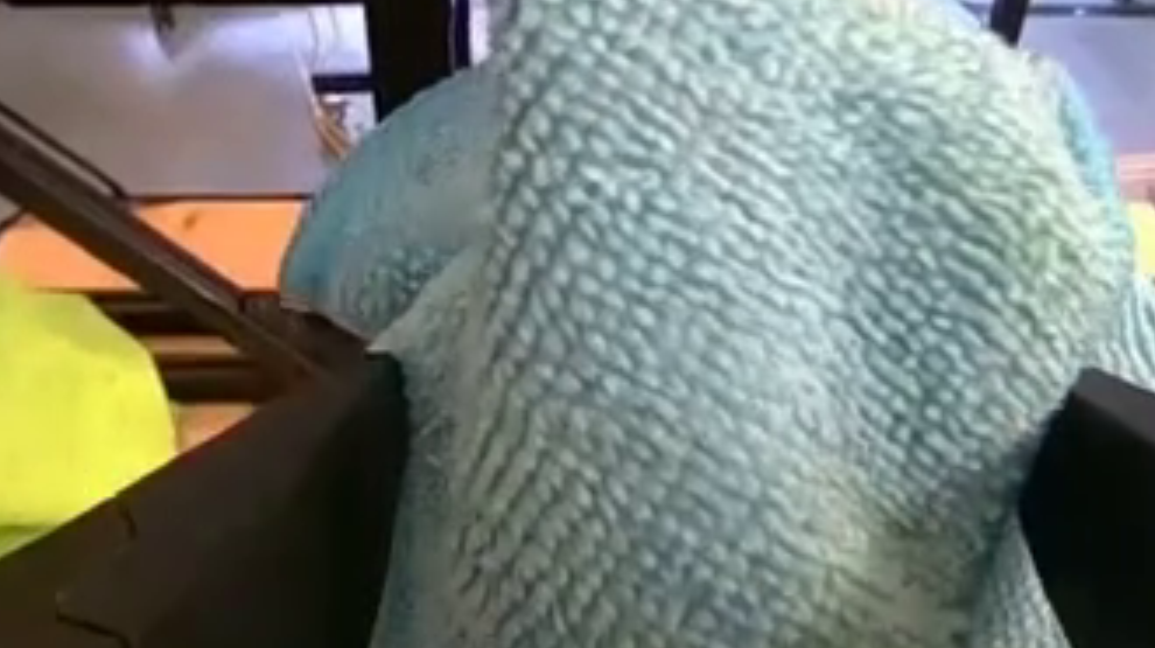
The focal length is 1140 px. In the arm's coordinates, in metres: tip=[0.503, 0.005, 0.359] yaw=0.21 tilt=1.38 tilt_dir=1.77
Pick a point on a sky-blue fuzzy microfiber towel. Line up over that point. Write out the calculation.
Sky-blue fuzzy microfiber towel: pixel (722, 250)
Spot straight below the gripper: (719, 395)
Error right in the image ≈ -0.003 m
Error up in the image ≈ -0.009 m, after correcting for the viewing angle (in raw pixels, the point is above the landing spot)
Image right, in the arm's axes = (cos(yaw), sin(yaw)) = (cos(0.21), sin(0.21)) = (0.978, 0.208)
Image up, in the arm's axes = (-sin(yaw), cos(yaw)) = (-0.208, 0.978)
Move = error right × image right + error up × image up = -0.003 × (0.978, 0.208) + (-0.009) × (-0.208, 0.978) = (-0.001, -0.009) m
Target = tip + move = (0.503, 0.005) + (-0.001, -0.009) = (0.502, -0.004) m
Distance to move = √((-0.001)² + (-0.009)²) = 0.009 m
Lined up already (within 0.02 m)? 0.009 < 0.02, so yes
